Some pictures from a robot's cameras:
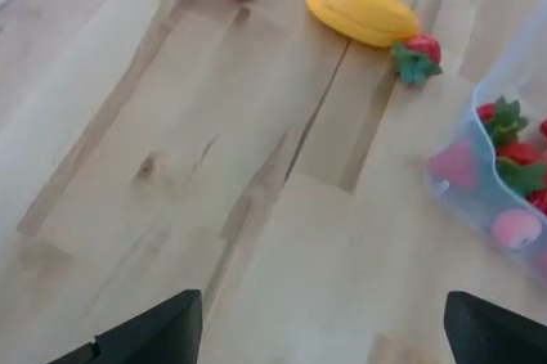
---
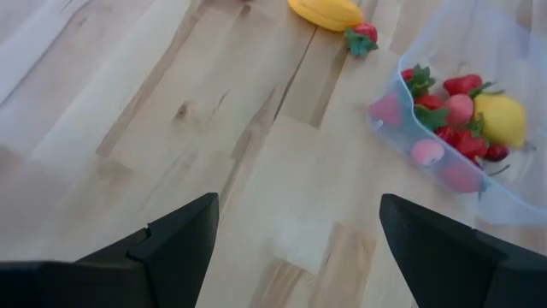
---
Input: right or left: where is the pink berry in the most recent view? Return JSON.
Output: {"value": "right"}
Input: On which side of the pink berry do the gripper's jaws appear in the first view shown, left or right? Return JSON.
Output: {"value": "left"}
